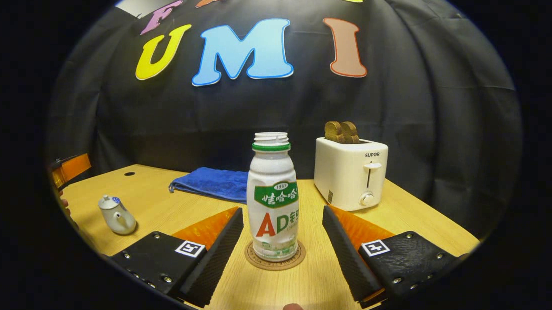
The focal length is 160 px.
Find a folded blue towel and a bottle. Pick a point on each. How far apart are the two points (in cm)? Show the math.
Folded blue towel: at (207, 182), depth ≈ 43.0 cm
Bottle: at (272, 197), depth ≈ 14.5 cm
Difference in the image plane ≈ 23.3 cm
Depth difference = 43.0 - 14.5 = 28.5 cm
Total distance = √(difference in the image plane² + depth difference²) = √(23.3² + 28.5²) = 36.8 cm
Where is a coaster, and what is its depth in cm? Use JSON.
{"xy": [275, 260], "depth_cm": 15.5}
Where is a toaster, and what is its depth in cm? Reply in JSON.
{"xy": [349, 172], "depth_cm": 27.8}
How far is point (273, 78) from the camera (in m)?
0.470
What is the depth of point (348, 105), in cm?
48.3
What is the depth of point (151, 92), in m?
0.483
